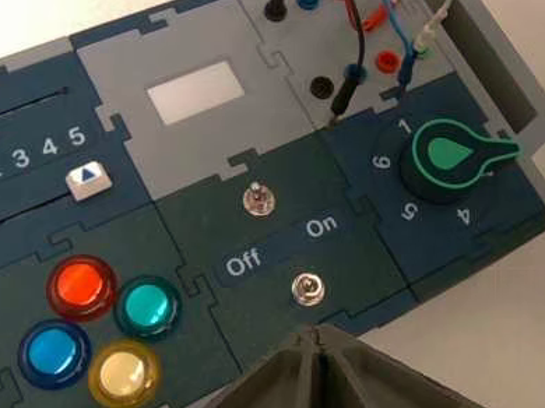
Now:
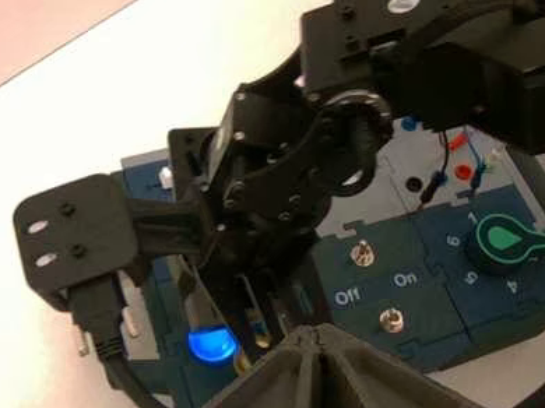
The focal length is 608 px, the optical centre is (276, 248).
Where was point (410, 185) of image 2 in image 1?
[316, 89]
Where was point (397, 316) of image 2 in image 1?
[314, 283]
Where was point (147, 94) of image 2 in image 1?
out of view
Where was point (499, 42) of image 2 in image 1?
moved
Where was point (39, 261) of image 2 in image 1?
moved
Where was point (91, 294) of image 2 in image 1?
moved
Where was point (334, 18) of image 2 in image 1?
moved
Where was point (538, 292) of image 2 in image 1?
[498, 219]
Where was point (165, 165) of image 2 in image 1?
out of view
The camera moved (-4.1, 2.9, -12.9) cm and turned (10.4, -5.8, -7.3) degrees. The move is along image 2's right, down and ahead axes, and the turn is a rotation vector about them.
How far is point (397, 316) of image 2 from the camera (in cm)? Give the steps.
Match in image 1: (314, 283)
Lens distortion: small
With the camera's turn undone = (314, 283) rotated by (-10.4, 5.8, 7.3) degrees = (366, 406)
Shift in y = 406 - 316 = 90 px
Pixels from centre = 406 - 248 = 158 px
Depth = (focal length × move down - pixels from centre × move ahead) / shift = (608 × 2.9 - 158 × (-12.9)) / 90 = (1763.2 - (-2038.2)) / 90 = 3801.4 / 90 = 42.2 cm
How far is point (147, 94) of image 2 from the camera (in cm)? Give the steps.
Match in image 1: out of view, so can't triangulate
Depth by eye ≈ 60.3 cm
